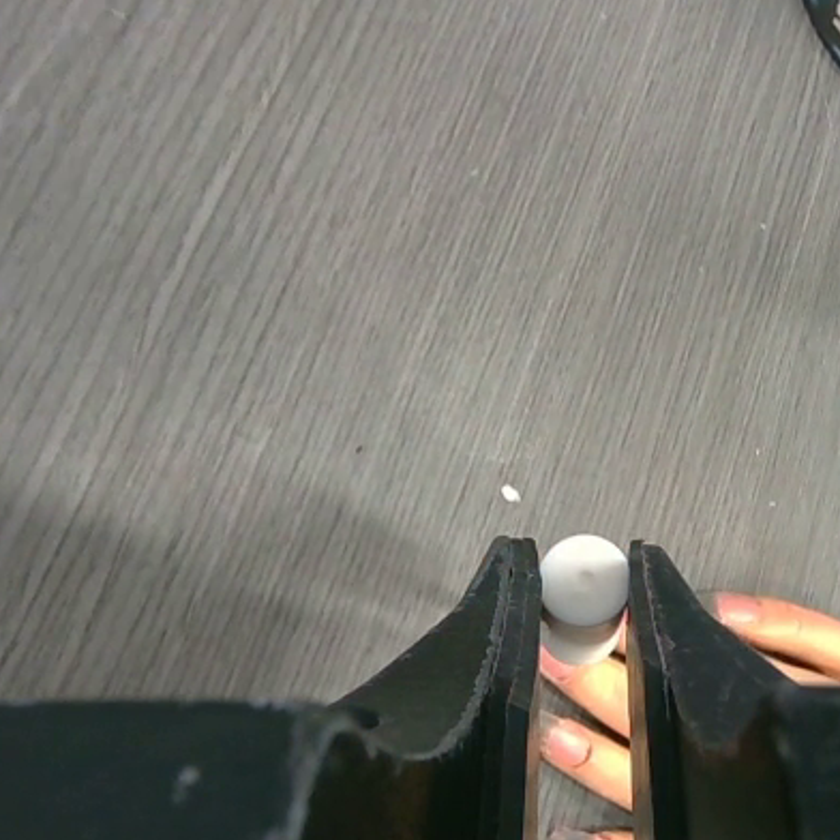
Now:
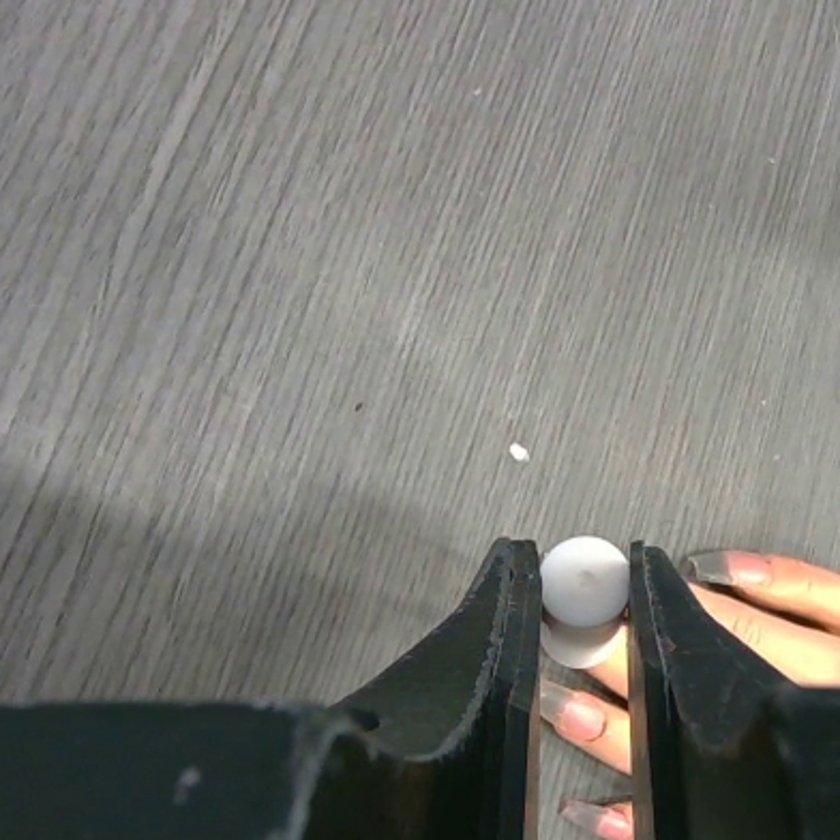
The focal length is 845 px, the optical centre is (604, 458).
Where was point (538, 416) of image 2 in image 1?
[530, 461]
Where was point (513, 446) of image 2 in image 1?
[504, 488]
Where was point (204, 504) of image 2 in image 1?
[218, 531]
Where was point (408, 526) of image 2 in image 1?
[403, 557]
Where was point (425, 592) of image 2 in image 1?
[418, 620]
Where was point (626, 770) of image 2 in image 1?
[614, 795]
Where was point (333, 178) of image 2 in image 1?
[341, 250]
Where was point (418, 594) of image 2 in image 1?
[411, 622]
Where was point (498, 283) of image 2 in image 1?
[492, 340]
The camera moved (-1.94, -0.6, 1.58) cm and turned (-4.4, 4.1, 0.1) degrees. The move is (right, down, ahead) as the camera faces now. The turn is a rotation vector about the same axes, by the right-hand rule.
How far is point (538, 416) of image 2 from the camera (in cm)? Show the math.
Same point in image 1: (530, 461)
Lens distortion: small
Corrected for the turn = (530, 461) rotated by (4.4, -4.1, -0.1) degrees = (468, 396)
Parallax in x = 468 - 538 = -70 px
Pixels from centre = 468 - 604 = -136 px
Depth = (focal length * move right - pixels from centre * move ahead) / parallax = (845 * (-1.94) - (-136) * 1.58) / (-70) = (-1639.3 - (-214.88)) / (-70) = -1424.42 / (-70) = 20.3 cm
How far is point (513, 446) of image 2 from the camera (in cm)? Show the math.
Same point in image 1: (504, 488)
Lens distortion: small
Corrected for the turn = (504, 488) rotated by (4.4, -4.1, -0.1) degrees = (442, 423)
Parallax in x = 442 - 513 = -71 px
Pixels from centre = 442 - 604 = -162 px
Depth = (focal length * move right - pixels from centre * move ahead) / parallax = (845 * (-1.94) - (-162) * 1.58) / (-71) = (-1639.3 - (-255.96)) / (-71) = -1383.34 / (-71) = 19.5 cm
